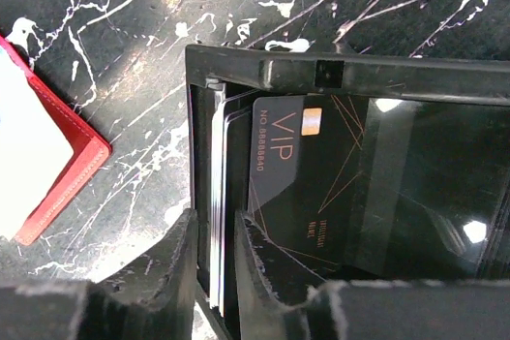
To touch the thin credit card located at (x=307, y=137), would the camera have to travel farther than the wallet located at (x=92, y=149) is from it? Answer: no
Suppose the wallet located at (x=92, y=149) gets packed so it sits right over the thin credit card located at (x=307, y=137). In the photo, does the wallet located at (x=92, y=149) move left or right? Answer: right
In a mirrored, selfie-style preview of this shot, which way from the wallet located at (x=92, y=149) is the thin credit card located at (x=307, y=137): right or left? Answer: left
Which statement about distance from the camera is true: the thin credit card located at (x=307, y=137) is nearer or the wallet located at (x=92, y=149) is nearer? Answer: the thin credit card is nearer
